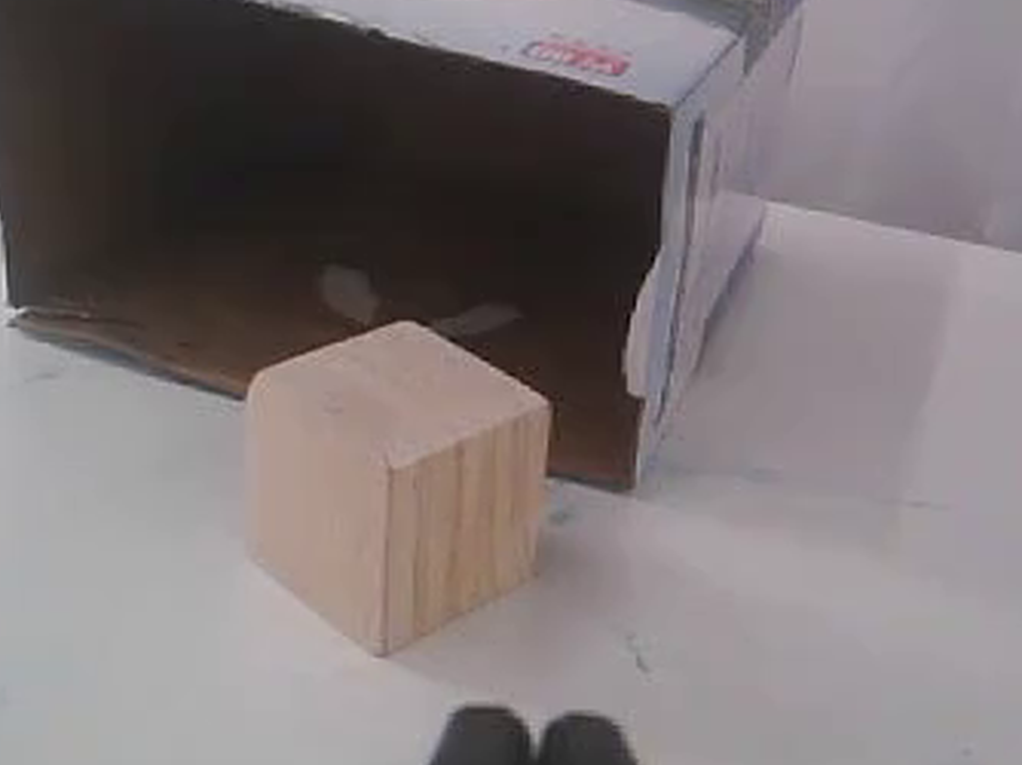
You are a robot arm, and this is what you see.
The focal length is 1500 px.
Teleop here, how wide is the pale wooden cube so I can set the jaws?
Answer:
Approximately 3.3 inches
